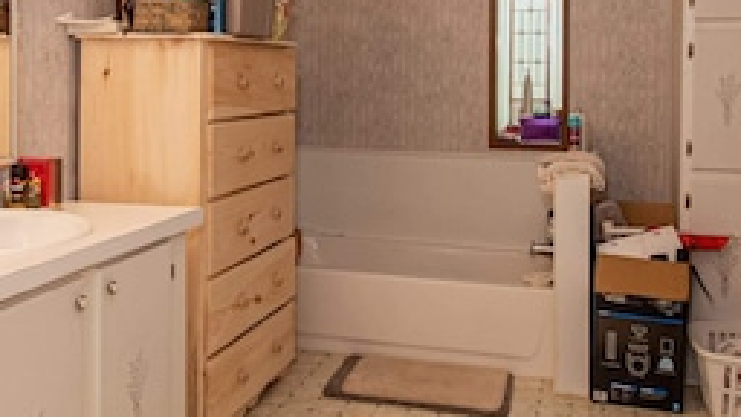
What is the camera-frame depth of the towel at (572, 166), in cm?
337.1
